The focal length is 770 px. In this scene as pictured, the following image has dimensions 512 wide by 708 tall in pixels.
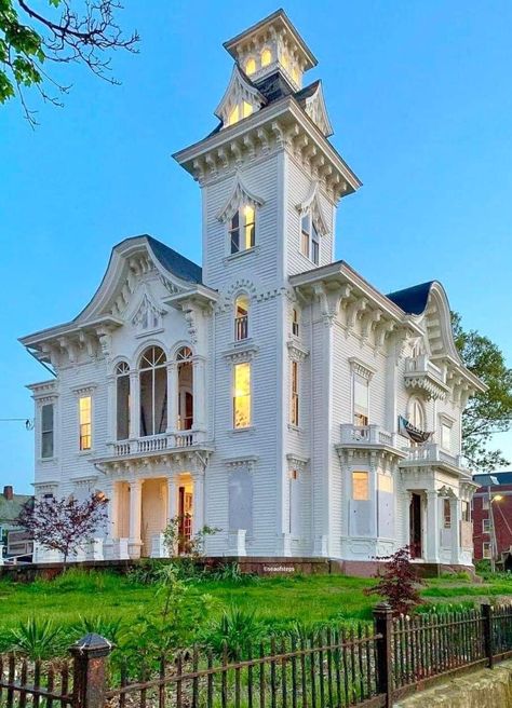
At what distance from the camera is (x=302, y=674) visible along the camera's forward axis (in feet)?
20.1

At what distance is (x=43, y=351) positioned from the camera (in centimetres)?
3453

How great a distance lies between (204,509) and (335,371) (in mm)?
6635

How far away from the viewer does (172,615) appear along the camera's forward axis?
677 centimetres

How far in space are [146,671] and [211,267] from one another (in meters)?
24.8

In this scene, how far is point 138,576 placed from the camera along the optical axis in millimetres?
20594

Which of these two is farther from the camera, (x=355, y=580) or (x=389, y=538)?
(x=389, y=538)

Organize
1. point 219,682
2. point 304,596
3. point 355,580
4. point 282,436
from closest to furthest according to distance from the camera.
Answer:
point 219,682, point 304,596, point 355,580, point 282,436

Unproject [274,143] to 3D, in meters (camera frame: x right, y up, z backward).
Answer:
(0.68, 7.55, -27.50)

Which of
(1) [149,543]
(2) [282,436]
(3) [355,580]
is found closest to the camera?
(3) [355,580]

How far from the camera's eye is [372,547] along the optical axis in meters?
25.9

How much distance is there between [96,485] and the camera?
1216 inches

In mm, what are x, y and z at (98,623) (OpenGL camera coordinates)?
(-1814, -3111, -8883)

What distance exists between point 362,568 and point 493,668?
1594 cm

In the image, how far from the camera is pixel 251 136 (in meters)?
27.8

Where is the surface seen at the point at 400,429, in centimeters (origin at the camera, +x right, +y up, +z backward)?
(572, -298, -3053)

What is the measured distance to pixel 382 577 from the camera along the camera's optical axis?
39.0 feet

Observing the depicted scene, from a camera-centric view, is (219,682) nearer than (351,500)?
Yes

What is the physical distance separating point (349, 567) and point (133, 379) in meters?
11.1

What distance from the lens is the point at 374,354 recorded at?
2978 cm

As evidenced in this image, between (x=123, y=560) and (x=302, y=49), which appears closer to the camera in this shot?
(x=123, y=560)

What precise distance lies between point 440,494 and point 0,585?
1680 centimetres

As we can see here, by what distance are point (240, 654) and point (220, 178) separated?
2440 cm
